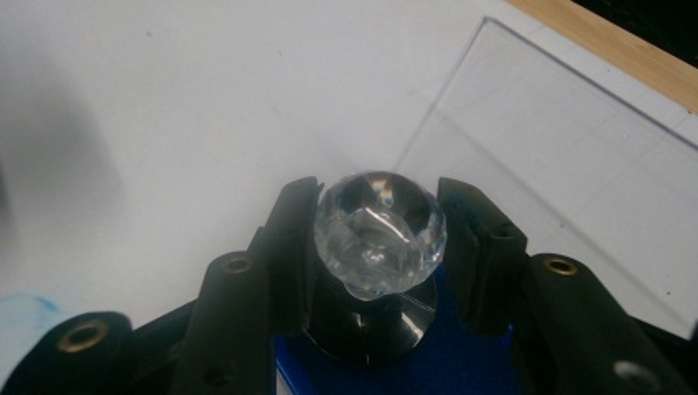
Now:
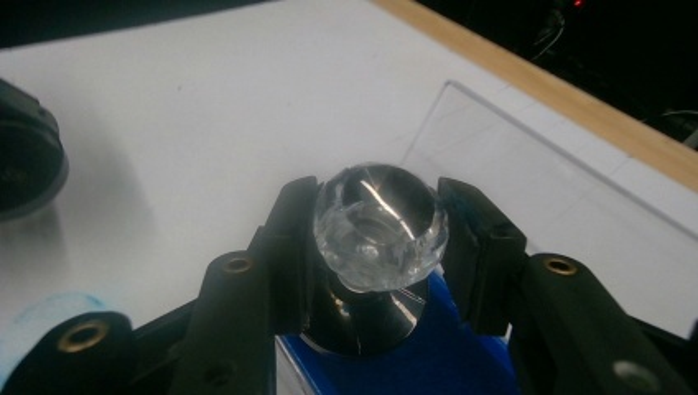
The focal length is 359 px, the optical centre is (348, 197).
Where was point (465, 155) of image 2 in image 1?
[492, 113]
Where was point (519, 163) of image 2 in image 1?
[556, 123]
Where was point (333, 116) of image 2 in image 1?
[335, 65]
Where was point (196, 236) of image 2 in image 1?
[172, 217]
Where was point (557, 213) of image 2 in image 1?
[601, 184]
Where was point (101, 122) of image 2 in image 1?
[56, 76]
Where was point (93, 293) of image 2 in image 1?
[48, 291]
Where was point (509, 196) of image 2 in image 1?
[545, 164]
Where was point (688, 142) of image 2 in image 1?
out of view
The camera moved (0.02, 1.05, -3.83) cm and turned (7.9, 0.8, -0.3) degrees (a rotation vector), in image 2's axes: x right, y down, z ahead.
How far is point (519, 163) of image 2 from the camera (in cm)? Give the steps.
Same point in image 1: (556, 123)
Lens distortion: small
Without the rotation = (556, 123) rotated by (-7.9, -0.8, 0.3) degrees = (546, 175)
Parallax in x = 546 − 519 = 27 px
Pixels from centre = 546 − 348 = 198 px
Depth = (focal length × move right − pixels from centre × move ahead) ÷ parallax = (359 × 0.02 − 198 × (-3.83)) ÷ 27 = (7.18 − (-758.34)) ÷ 27 = 765.52 ÷ 27 = 28.4 cm
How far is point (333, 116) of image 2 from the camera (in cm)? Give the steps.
Same point in image 1: (335, 65)
Lens distortion: small
Without the rotation = (335, 65) rotated by (-7.9, -0.8, 0.3) degrees = (331, 119)
Parallax in y = 119 − 116 = 3 px, too small to triangulate
Estimated depth ≈ 29.5 cm
